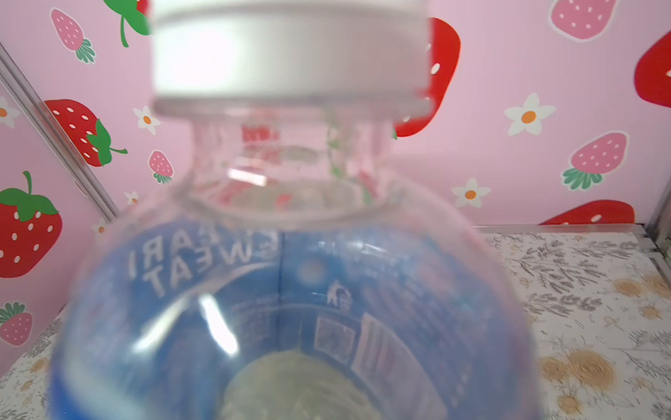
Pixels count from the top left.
Tell me how far into the scene the surface at <656, 352> sits, measured from the camera. (in meters) -> 0.417 m
What's the distance to the surface at <452, 85> from the camera position? (in meters) -> 0.517 m
Roughly how far is the surface at <26, 94> from the surface at <452, 85> in the actual scene? (in meters) -> 0.909 m
Give me the range from the camera to the surface at <160, 179>. (in meters) -> 0.769 m
distance camera the surface at <594, 12>
(in meters) -> 0.437 m
